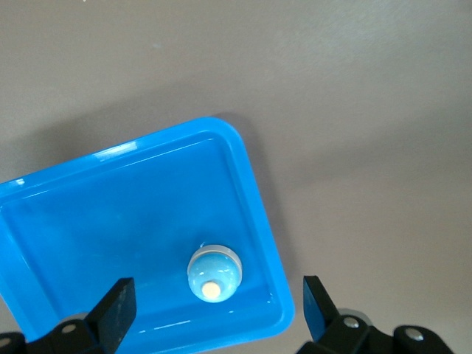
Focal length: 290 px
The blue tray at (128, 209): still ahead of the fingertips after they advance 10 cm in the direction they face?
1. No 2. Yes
2
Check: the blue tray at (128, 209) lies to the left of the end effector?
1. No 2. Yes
2
